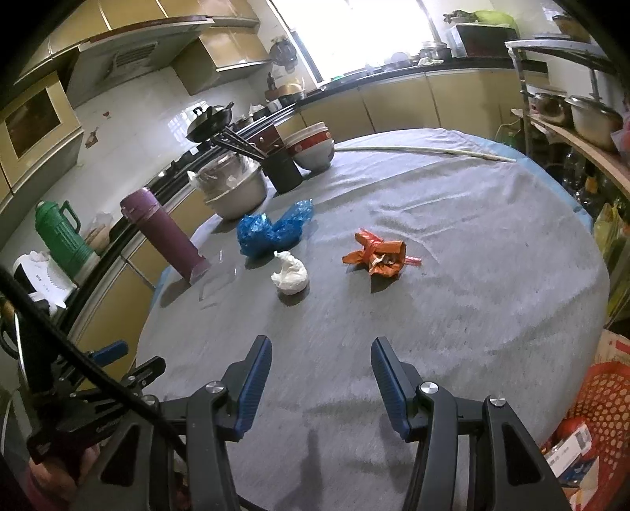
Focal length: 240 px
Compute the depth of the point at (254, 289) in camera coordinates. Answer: Approximately 34 cm.
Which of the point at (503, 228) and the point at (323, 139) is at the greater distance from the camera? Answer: The point at (323, 139).
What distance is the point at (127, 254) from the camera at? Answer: Approximately 53 cm.
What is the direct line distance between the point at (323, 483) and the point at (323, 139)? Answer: Approximately 60 cm.
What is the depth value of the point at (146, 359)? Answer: Approximately 34 cm.
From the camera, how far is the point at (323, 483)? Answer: Approximately 14 cm.
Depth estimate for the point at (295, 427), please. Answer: Approximately 18 cm.
